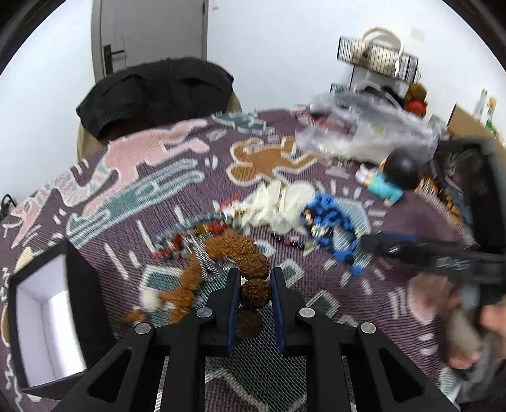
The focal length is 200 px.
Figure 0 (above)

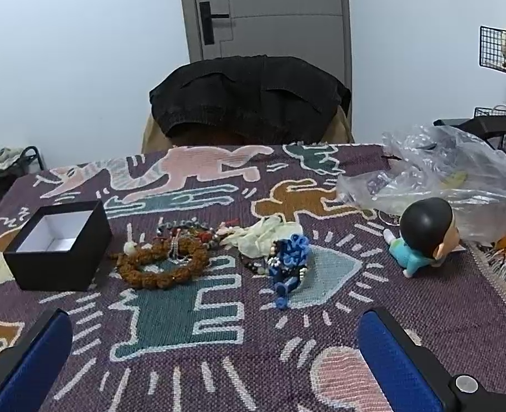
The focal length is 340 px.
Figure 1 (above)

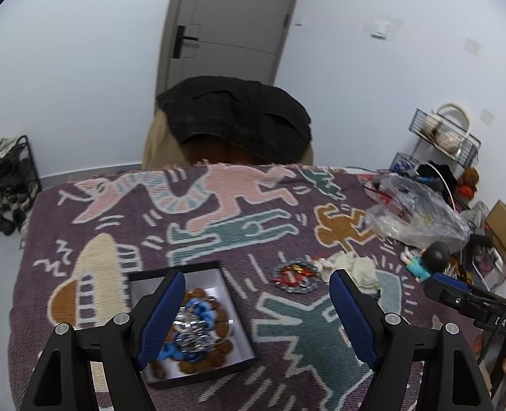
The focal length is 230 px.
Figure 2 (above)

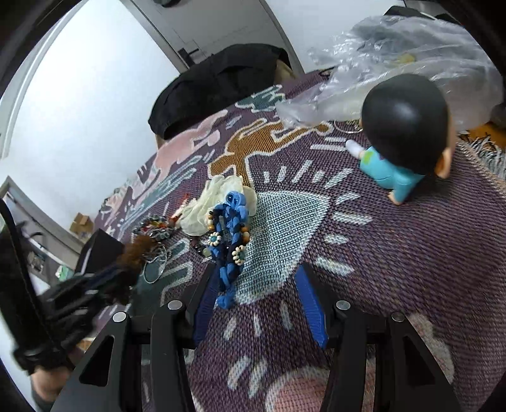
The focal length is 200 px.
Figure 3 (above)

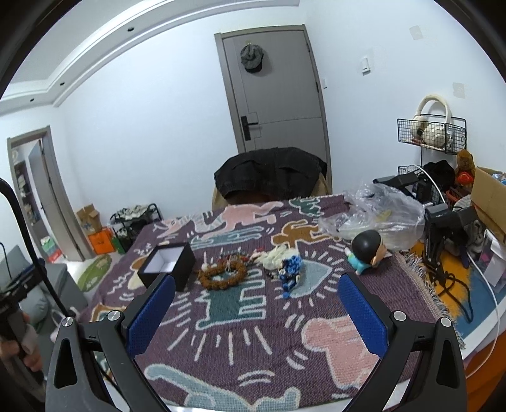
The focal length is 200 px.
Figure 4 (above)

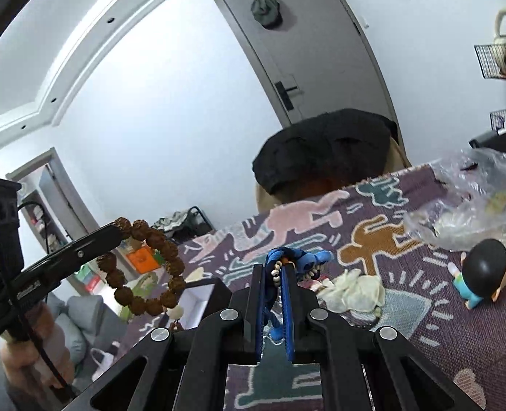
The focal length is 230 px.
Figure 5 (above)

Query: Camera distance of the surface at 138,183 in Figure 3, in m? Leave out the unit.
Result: 0.435
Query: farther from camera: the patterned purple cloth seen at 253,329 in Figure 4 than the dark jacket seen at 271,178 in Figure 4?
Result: no
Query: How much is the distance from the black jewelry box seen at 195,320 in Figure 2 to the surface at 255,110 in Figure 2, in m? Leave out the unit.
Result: 0.586
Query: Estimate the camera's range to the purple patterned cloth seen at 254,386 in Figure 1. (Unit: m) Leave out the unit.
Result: 0.253
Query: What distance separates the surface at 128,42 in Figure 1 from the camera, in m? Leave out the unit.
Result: 1.585
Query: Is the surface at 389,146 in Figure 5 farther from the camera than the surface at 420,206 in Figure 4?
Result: yes
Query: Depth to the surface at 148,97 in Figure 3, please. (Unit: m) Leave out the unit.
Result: 1.203
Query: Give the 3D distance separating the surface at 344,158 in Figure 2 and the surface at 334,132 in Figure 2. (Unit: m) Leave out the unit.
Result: 0.158
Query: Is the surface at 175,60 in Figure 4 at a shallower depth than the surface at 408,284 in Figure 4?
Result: no
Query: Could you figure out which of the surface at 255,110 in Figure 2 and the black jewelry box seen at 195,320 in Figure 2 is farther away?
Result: surface at 255,110 in Figure 2
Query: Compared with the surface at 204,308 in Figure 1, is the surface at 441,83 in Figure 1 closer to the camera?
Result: no
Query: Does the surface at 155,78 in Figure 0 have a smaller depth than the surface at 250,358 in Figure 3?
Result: no
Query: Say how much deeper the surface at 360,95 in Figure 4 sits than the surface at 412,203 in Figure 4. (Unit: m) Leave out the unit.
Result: 0.607
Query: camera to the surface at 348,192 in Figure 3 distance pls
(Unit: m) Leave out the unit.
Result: 0.143
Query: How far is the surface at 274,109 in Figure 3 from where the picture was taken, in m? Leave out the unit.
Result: 0.301
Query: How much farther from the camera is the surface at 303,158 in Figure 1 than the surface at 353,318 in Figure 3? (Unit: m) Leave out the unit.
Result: 0.559
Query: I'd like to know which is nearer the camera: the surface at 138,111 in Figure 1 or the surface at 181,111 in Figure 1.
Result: surface at 181,111 in Figure 1
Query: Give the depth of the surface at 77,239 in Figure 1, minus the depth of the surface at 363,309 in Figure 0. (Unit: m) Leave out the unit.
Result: 0.199
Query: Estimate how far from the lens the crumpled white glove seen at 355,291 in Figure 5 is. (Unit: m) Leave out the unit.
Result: 0.269
